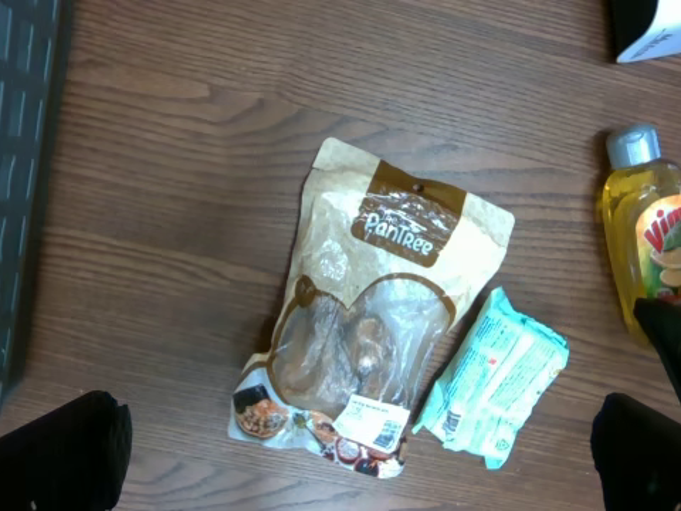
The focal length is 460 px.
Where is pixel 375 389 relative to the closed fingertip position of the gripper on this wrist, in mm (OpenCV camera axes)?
(24, 61, 231)

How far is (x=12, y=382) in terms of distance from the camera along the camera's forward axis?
1.065ft

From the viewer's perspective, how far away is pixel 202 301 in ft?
1.140

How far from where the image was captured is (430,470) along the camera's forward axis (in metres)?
0.371

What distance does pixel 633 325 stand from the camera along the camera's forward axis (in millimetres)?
350

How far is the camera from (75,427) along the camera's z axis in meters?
0.079

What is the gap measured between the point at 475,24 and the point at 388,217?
160mm

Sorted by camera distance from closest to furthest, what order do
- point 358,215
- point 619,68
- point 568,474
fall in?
point 358,215
point 619,68
point 568,474

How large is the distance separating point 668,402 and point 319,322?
0.306 metres

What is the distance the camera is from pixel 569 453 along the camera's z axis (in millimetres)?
378

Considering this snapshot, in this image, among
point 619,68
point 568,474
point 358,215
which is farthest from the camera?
point 568,474

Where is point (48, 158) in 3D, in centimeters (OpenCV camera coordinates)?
(-20.3, -6.8, 32.1)

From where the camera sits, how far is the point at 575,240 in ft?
1.185

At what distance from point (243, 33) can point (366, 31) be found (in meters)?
0.090

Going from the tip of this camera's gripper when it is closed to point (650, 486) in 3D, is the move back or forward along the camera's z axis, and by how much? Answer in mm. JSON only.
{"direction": "back", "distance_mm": 18}

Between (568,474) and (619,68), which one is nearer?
(619,68)

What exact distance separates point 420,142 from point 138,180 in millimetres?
210

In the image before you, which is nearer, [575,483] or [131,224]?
[131,224]

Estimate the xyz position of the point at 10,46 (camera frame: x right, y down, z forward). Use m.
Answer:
(-0.172, -0.109, 0.241)

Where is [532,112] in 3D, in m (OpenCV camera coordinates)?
(0.147, -0.109, 0.350)

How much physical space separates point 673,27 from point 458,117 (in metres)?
0.145

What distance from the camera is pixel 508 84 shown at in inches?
13.67

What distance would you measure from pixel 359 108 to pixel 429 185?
7.7 cm

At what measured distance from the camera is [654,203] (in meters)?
0.317

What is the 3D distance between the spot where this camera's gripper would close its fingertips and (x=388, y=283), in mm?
246

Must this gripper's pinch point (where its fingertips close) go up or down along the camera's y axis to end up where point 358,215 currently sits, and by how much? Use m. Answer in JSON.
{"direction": "up", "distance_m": 0.063}

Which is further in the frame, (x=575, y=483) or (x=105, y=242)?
(x=575, y=483)
